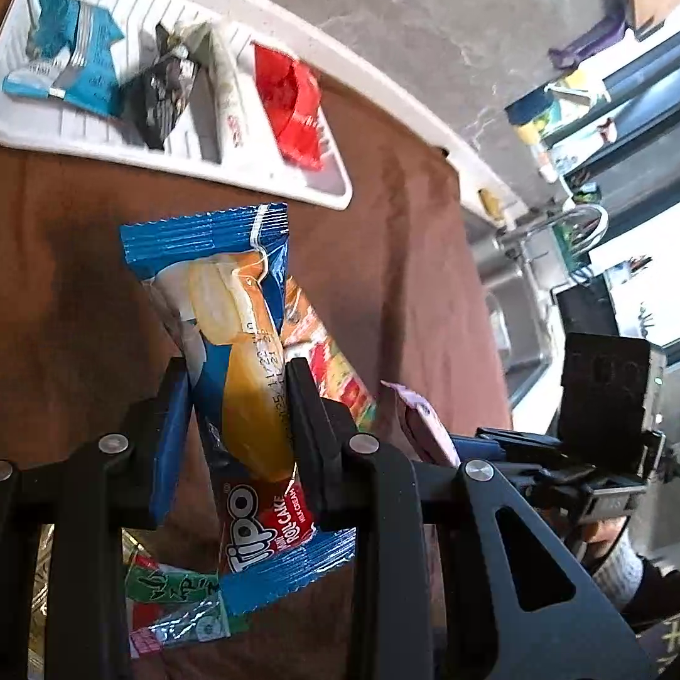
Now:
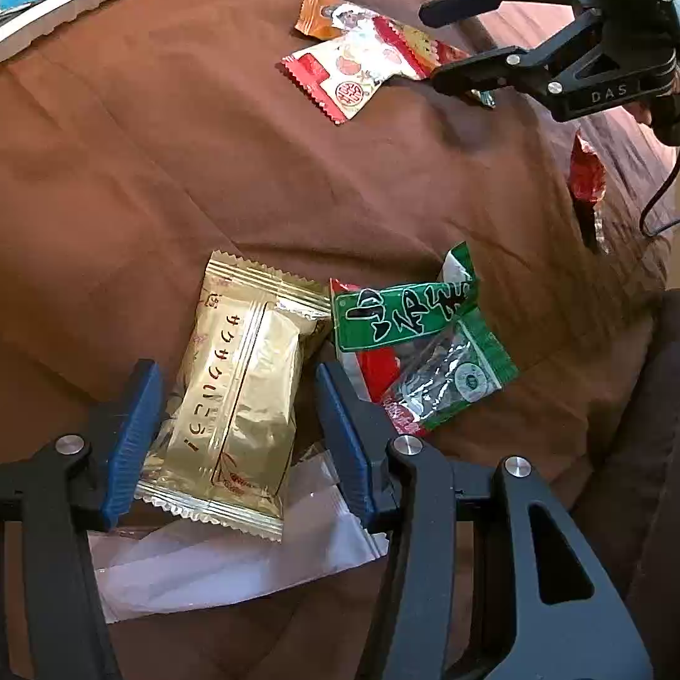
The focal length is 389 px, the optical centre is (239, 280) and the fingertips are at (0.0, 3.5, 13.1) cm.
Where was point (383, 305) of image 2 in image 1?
[166, 582]
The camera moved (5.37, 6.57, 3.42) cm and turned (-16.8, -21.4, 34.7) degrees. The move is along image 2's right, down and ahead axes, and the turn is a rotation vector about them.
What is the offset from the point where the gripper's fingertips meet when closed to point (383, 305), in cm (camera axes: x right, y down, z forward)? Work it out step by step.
In image 1: (166, 582)
Lens distortion: too large to triangulate
Depth by eye ≈ 12.7 cm
Right of the camera ≈ 5.0 cm
Down from the camera ≈ 0.9 cm
Offset = (right, down, depth) - fingertips = (5.0, 0.9, 12.7) - (0.0, 3.5, 13.1) = (5.0, -2.6, -0.4) cm
Between the fingers? no
